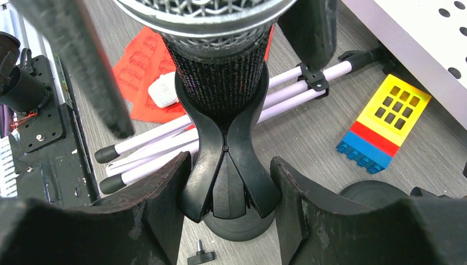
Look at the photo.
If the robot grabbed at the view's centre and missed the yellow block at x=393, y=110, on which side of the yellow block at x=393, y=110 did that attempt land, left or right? left
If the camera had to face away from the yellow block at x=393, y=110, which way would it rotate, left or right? left
